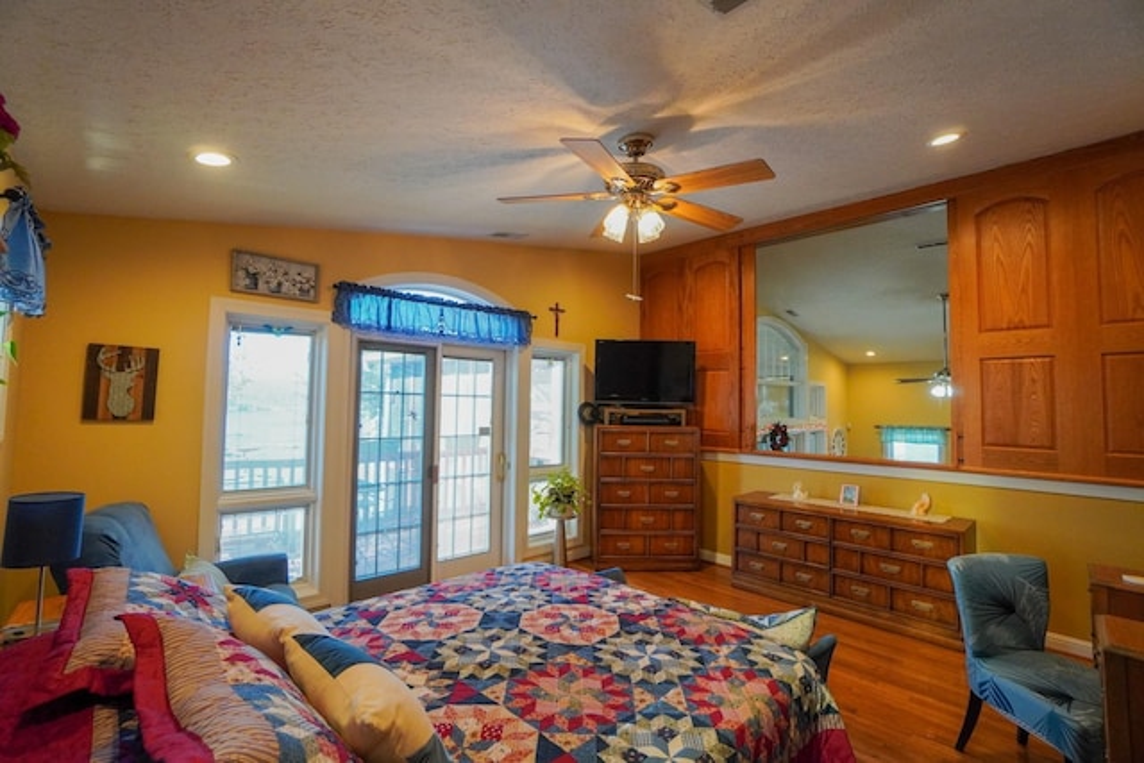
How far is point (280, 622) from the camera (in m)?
1.499
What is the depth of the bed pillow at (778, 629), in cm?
190.6
